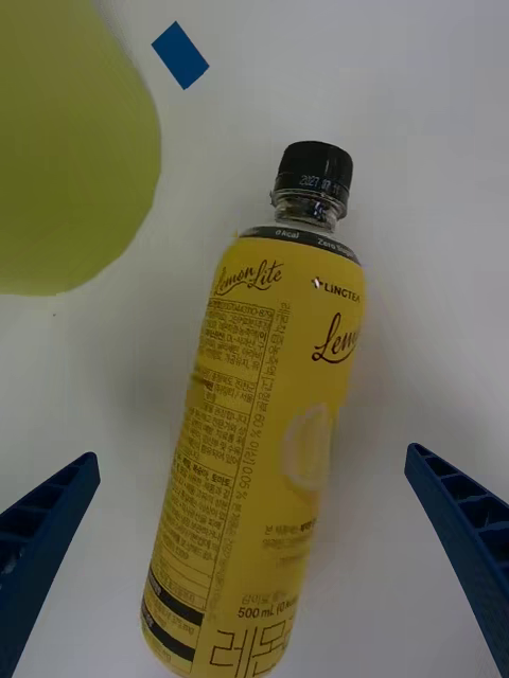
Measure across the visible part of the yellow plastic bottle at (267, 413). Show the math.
Physical span ≈ 5.7 cm
Endpoints: (187, 395), (333, 428)
Apparent span = √((333 - 187)² + (428 - 395)²) = 150 px
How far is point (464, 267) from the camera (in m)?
0.186
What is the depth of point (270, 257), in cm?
14.6
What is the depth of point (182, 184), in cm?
22.7
